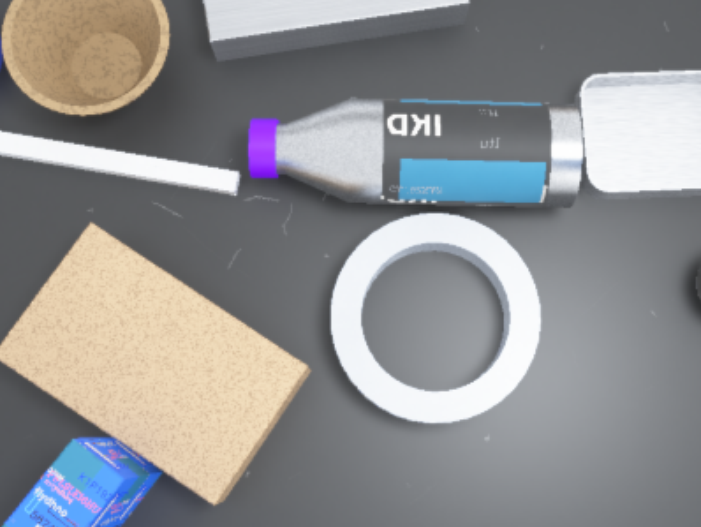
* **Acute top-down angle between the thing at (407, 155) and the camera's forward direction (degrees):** 85 degrees
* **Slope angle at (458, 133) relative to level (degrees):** 6 degrees
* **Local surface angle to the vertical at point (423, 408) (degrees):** 90 degrees
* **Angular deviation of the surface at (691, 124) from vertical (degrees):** 90 degrees
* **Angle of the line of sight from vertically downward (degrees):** 10 degrees
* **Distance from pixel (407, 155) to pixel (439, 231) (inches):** 1.8 inches
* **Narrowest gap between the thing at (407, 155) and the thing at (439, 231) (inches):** 0.2 inches
